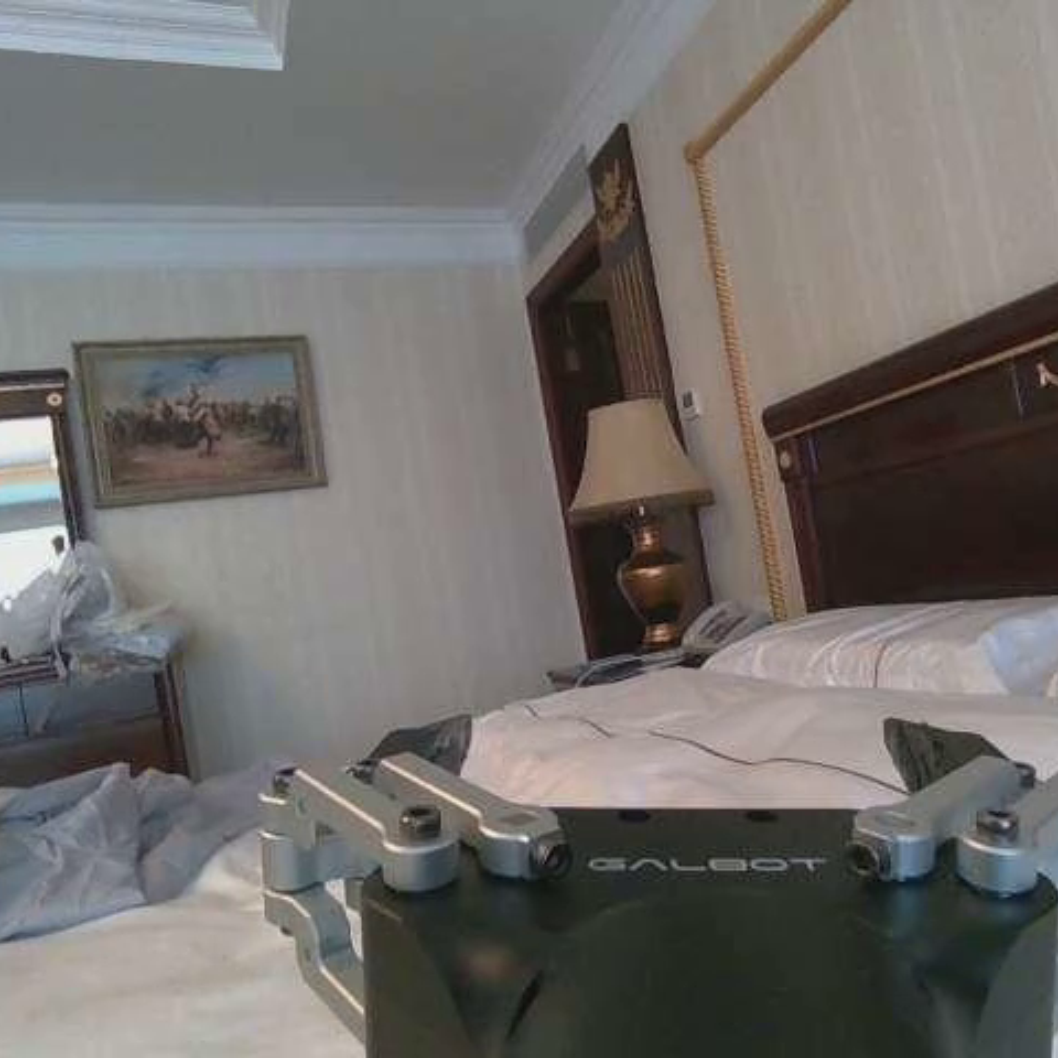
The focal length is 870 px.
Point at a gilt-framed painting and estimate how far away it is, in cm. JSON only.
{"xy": [192, 417], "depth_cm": 325.3}
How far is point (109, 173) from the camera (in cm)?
295.1
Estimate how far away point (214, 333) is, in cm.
331.9
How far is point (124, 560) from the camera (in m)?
3.116
